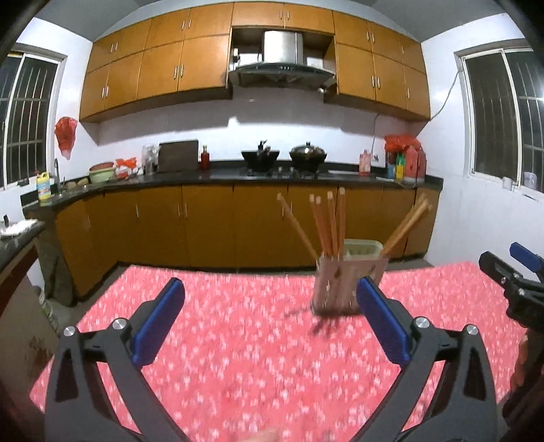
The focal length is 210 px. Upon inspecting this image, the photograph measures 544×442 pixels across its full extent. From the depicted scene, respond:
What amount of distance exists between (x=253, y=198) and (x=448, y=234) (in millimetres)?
1833

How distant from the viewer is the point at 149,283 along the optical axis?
1.482ft

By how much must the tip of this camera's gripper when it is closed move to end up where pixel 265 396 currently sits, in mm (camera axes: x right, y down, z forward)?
(-9, 212, 89)

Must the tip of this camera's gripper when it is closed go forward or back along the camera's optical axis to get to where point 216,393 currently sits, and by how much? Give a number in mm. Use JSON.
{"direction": "forward", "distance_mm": 86}

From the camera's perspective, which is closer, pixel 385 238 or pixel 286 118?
pixel 385 238

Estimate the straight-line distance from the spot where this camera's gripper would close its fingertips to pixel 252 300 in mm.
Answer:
338

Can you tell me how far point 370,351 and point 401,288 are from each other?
25.1cm

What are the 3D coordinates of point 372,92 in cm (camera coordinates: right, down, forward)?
(90.2, -114.7, 143.6)

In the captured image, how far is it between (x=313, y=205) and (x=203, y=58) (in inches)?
68.75

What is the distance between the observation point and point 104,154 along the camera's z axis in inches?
68.01

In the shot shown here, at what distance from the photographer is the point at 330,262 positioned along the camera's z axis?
13.39 inches

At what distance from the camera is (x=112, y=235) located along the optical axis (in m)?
1.45

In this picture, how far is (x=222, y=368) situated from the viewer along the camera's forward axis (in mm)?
264

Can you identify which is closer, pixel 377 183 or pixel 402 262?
pixel 377 183

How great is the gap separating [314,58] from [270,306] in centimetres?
225.3

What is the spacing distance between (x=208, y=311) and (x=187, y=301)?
5.9 centimetres

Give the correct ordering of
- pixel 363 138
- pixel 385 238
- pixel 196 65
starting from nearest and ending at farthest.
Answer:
pixel 196 65 < pixel 385 238 < pixel 363 138

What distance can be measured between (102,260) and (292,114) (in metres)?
2.17

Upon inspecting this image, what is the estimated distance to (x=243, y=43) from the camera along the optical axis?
4.777 ft

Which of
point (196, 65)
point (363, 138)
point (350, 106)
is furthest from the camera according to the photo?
point (363, 138)

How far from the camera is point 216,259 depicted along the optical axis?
159.1cm

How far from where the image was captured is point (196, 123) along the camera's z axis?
176.8cm

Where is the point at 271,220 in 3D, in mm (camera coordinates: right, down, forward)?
(-1, -10, 1517)

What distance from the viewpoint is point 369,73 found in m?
1.37

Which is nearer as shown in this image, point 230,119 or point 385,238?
point 385,238

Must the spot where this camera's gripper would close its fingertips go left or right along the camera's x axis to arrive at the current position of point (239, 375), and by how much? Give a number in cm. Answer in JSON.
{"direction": "left", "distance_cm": 4.8}

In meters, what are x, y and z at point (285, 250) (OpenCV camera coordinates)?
(0.107, 0.223, 1.607)
